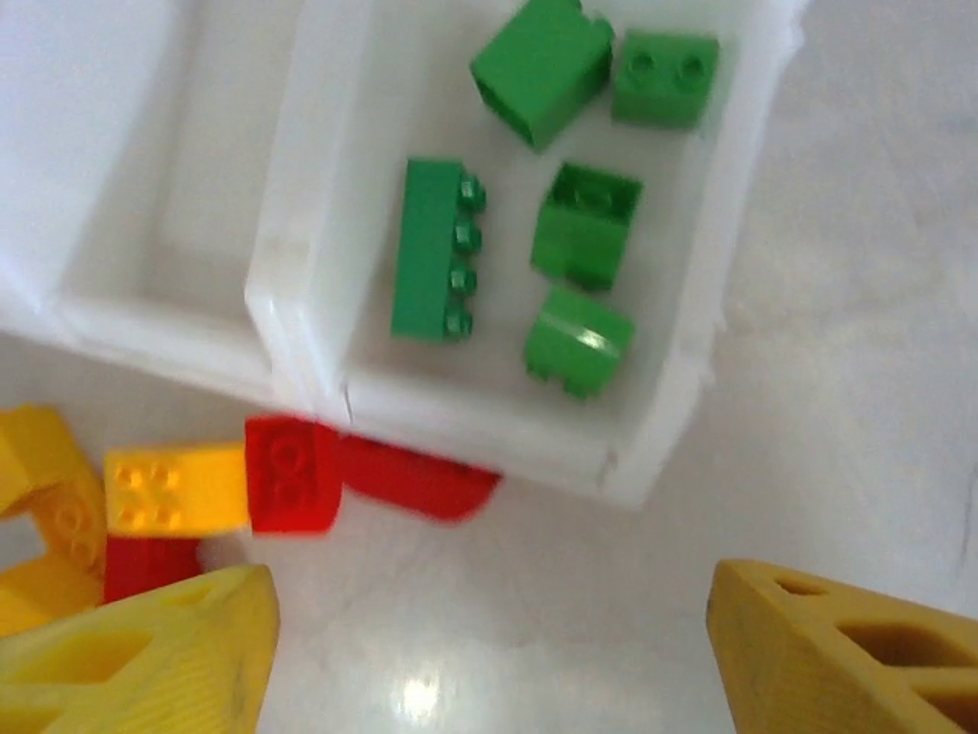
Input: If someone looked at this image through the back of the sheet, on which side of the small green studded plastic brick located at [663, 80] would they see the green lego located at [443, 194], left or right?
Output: Right
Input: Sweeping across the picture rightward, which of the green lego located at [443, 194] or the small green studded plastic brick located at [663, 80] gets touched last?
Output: The small green studded plastic brick
